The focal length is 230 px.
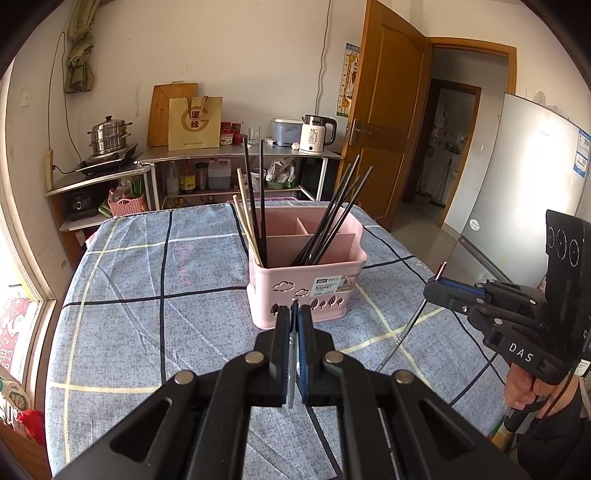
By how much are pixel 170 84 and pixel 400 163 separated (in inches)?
71.96

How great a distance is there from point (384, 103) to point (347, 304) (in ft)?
4.844

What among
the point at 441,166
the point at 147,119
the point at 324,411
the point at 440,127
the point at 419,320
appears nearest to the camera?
the point at 324,411

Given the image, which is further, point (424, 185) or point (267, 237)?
point (424, 185)

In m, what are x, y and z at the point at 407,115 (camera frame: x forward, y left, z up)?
(1.340, -0.883, 1.060)

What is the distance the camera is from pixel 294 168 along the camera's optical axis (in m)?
1.566

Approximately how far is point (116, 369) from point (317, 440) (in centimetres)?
26.1

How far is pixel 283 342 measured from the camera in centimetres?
8.8

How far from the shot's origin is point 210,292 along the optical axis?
1.116 ft

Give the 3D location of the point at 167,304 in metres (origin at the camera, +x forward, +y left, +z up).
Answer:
(0.306, 0.191, -0.077)

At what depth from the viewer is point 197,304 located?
0.318 metres

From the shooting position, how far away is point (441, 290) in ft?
0.496

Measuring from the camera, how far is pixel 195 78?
105.5 centimetres

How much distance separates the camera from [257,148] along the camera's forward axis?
1237mm

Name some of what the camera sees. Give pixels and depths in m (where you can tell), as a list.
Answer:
- steel steamer pot (109,135)
- paper bag (195,124): 1.045 m
- white kettle (316,135): 1.169 m
- blue checked tablecloth (148,325): 0.268 m
- wooden door (384,129): 1.329 m
- pink utensil basket (307,281): 0.274 m

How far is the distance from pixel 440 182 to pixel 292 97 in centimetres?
316.4

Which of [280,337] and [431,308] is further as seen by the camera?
[431,308]

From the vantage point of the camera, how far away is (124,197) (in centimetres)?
95.5
